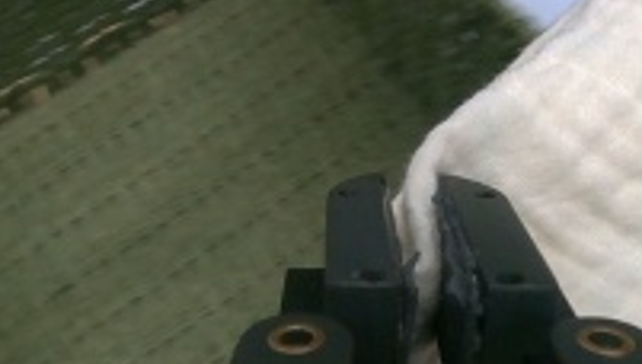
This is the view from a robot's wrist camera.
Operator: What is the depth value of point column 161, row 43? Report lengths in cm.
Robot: It's about 37.8 centimetres away.
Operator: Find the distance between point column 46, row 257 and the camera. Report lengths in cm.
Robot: Approximately 33.8 centimetres.
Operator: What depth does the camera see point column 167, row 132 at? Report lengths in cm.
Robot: 35.5 centimetres from the camera.
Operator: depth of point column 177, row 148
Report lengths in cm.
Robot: About 35.1 centimetres.
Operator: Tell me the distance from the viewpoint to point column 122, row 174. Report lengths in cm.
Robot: 35.0 centimetres from the camera.
